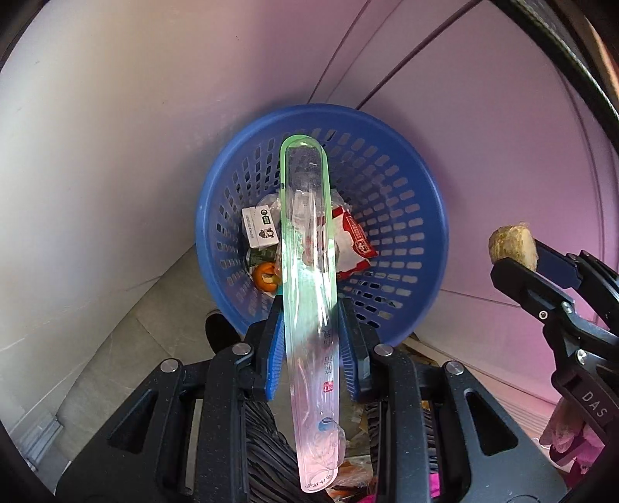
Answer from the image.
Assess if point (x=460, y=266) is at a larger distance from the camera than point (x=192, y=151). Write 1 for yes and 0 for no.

1

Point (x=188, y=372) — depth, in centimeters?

Approximately 6.6 cm.

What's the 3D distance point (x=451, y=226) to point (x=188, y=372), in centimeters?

Straight line: 30.8 cm.

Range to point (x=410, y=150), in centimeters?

The camera is 20.7 cm from point (x=410, y=150).

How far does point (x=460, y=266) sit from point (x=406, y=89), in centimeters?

Estimated: 25.5 cm.

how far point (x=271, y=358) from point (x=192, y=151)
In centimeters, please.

Roughly 16.2 cm in a straight line.

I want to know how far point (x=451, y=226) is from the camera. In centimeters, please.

It's about 26.8 cm away.

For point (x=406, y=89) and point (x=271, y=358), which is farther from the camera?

That's point (x=406, y=89).

